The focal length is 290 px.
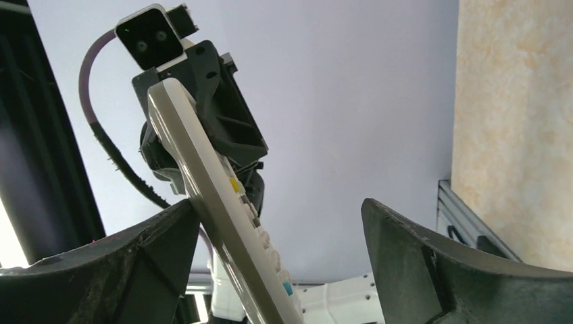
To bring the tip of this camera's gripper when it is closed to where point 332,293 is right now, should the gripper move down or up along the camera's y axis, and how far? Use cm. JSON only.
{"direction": "down", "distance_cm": 17.3}

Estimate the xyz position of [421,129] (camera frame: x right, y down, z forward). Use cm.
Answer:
(29.6, -7.5, 64.0)

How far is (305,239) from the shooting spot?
767 mm

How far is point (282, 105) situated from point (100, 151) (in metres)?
0.506

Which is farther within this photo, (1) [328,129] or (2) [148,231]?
(1) [328,129]

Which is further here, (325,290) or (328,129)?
(328,129)

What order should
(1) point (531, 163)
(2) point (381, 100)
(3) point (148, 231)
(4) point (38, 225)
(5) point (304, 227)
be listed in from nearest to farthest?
1. (3) point (148, 231)
2. (1) point (531, 163)
3. (2) point (381, 100)
4. (5) point (304, 227)
5. (4) point (38, 225)

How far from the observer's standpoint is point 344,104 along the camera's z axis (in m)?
0.647

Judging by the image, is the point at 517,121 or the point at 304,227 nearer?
the point at 517,121

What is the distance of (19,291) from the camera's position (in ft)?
0.159

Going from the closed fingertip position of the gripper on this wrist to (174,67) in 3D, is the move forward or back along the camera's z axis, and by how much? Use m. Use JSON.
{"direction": "forward", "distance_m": 0.082}

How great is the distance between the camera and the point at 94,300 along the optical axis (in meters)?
0.067

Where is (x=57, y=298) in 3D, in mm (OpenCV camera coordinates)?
(-45, 26, 56)

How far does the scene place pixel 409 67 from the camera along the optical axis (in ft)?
1.982

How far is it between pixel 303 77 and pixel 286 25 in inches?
4.45

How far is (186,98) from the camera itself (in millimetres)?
130

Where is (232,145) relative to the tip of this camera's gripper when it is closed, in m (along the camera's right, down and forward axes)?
(-0.026, -0.031, 0.015)

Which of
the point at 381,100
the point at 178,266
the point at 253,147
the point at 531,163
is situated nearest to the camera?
the point at 178,266

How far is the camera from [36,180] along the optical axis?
1.722 m

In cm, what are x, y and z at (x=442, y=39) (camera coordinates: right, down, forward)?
(31.0, -24.8, 57.7)

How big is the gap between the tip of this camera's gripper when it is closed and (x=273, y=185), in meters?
0.586

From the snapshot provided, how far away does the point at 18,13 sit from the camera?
5.575 feet

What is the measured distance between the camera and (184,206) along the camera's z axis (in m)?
0.128

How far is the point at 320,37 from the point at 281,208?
414 millimetres

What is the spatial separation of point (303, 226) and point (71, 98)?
67.6cm

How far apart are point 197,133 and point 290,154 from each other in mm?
575

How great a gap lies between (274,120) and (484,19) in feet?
1.390
